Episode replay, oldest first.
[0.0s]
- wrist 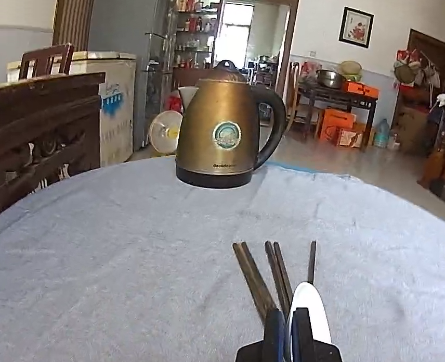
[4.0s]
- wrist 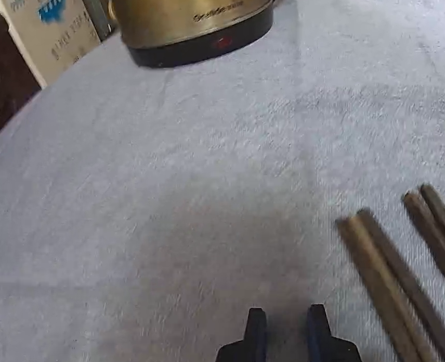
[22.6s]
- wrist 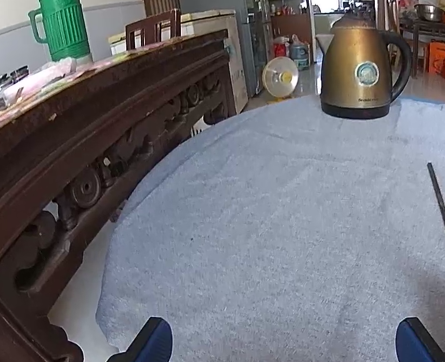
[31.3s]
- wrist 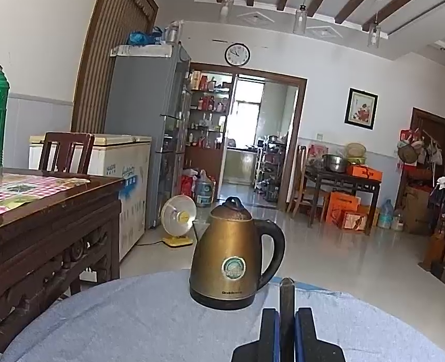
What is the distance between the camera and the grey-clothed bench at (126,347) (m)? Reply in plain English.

The depth at the grey-clothed bench at (126,347) is 0.48m.

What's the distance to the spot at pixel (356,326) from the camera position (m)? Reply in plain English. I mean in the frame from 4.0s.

Relative to the camera, the spot at pixel (356,326) sits at a depth of 0.11m.

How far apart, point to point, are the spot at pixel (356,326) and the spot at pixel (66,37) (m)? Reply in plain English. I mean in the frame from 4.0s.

Going straight from the spot at pixel (356,326) to the spot at pixel (66,37) covers 1.99m.

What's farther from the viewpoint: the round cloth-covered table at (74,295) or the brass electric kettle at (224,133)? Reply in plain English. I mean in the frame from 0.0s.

Seen from the camera, of the round cloth-covered table at (74,295) and the brass electric kettle at (224,133) the further one is the brass electric kettle.

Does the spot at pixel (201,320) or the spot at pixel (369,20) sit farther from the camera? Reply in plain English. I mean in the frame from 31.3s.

Between the spot at pixel (201,320) and the spot at pixel (369,20), the more distant from the lens is the spot at pixel (369,20).

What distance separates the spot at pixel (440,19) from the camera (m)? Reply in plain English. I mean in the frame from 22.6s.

The picture puts the spot at pixel (440,19) at a depth of 2.86m.

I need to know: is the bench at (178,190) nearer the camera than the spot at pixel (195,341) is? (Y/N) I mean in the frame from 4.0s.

N

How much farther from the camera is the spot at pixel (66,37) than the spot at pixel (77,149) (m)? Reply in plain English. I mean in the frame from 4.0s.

The front-to-back separation from the spot at pixel (77,149) back to the spot at pixel (66,37) is 1.33m.

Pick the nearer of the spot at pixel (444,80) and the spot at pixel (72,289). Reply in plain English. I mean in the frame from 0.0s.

In the depth comparison of the spot at pixel (444,80) and the spot at pixel (72,289), the closer one is the spot at pixel (72,289).

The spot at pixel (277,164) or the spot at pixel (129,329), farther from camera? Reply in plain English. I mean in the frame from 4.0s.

Of the spot at pixel (277,164) and the spot at pixel (129,329), the one farther from the camera is the spot at pixel (277,164).

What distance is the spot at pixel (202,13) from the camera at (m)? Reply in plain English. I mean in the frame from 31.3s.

The picture puts the spot at pixel (202,13) at a depth of 4.15m.

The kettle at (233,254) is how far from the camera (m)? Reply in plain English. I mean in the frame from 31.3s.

The z-distance from the camera to the kettle at (233,254) is 0.65m.

